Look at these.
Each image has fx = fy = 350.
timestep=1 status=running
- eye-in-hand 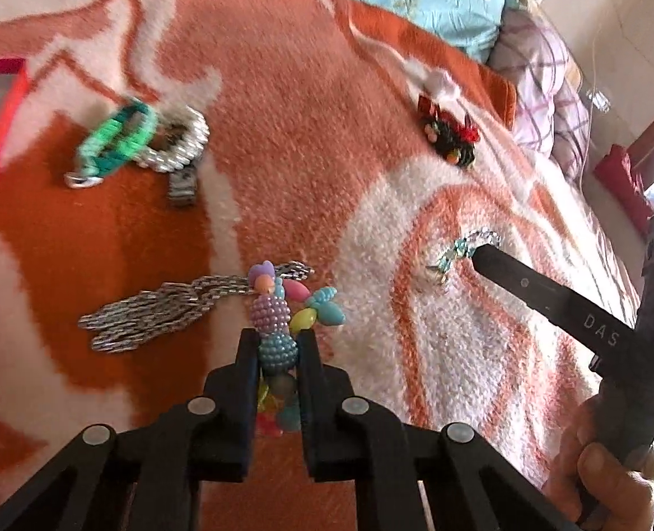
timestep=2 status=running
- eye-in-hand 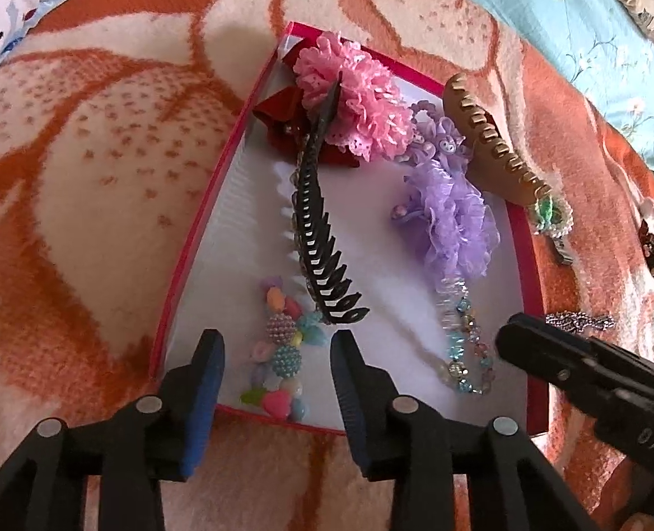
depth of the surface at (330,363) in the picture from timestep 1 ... 183 millimetres
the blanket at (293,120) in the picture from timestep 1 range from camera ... 283 millimetres
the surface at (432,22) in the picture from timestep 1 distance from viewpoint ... 547 millimetres
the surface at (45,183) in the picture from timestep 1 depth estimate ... 154 millimetres
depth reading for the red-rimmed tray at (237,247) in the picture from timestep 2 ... 156 millimetres
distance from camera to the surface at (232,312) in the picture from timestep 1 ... 184 millimetres
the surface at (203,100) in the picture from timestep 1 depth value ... 256 millimetres
